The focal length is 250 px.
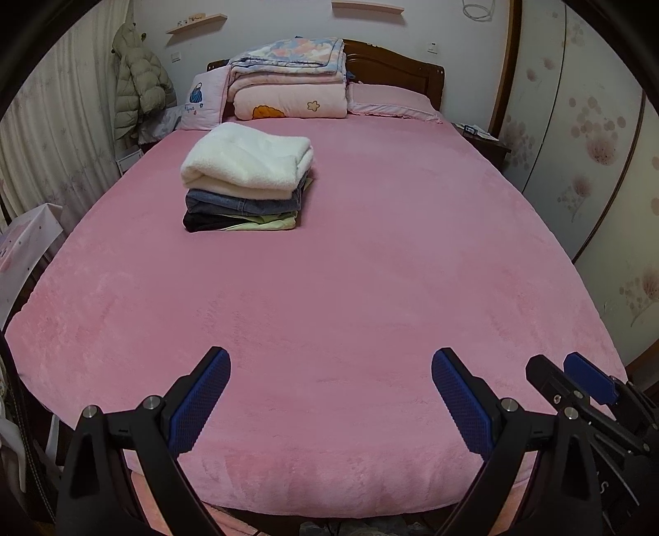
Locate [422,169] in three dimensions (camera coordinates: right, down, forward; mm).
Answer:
(312, -363, 741)

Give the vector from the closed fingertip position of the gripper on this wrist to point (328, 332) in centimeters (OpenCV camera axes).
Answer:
(0.1, 3.3, 19.1)

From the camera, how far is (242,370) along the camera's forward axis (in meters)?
0.28

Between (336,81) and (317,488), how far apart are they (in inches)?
59.36

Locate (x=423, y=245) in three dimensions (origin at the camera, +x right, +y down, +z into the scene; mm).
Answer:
(181, -65, 458)

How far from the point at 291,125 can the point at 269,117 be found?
0.23 m

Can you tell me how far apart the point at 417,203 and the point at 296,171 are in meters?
0.29

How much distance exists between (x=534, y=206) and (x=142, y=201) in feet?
6.95

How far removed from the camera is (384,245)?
45.1 centimetres

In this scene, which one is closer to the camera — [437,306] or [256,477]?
[256,477]

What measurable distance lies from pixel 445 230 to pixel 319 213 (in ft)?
0.89

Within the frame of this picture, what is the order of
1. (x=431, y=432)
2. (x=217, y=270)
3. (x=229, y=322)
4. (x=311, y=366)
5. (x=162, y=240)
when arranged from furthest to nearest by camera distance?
(x=162, y=240) > (x=217, y=270) > (x=229, y=322) > (x=311, y=366) > (x=431, y=432)

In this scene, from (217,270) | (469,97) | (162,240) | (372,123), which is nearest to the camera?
(217,270)

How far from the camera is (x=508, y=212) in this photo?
0.59 metres

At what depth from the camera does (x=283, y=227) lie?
1.572 feet

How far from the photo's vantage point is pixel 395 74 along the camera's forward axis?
1333 mm

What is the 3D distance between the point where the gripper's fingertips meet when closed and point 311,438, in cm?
16.7

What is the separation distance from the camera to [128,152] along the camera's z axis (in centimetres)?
138.9

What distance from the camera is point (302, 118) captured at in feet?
3.78

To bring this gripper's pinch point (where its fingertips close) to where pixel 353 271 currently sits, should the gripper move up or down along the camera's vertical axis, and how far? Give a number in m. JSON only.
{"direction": "up", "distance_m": 0.047}

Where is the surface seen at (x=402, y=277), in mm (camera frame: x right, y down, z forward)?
(119, -3, 396)

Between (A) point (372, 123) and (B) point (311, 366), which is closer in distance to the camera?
(B) point (311, 366)

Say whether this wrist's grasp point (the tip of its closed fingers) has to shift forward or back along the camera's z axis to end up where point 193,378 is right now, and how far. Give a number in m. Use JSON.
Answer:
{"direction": "back", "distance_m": 0.051}

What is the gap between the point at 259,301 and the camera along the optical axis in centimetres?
35.3

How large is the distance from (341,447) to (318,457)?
2.7cm

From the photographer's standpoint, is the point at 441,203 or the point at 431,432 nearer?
the point at 431,432

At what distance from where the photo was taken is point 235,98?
107.2cm
